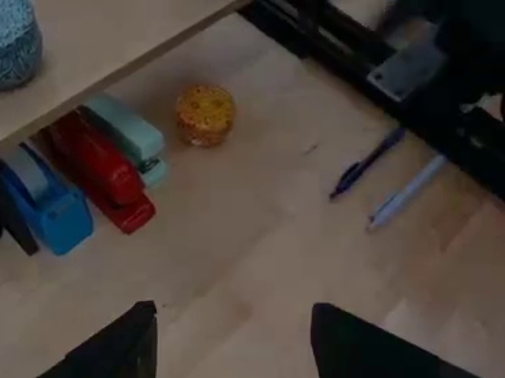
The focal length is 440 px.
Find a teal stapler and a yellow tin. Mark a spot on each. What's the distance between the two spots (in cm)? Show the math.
Teal stapler: at (128, 131), depth ≈ 41.7 cm
Yellow tin: at (205, 114), depth ≈ 45.5 cm
Difference across the image ≈ 8.0 cm
Depth difference = 45.5 − 41.7 = 3.8 cm
Straight-line distance = √(difference across the image² + depth difference²) = √(8.0² + 3.8²) = 8.9 cm
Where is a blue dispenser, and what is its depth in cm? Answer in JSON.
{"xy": [49, 201], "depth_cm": 37.8}
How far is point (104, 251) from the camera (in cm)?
41.6
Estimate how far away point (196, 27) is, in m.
0.35
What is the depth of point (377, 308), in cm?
41.0
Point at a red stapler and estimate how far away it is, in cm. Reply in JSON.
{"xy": [100, 174], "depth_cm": 39.2}
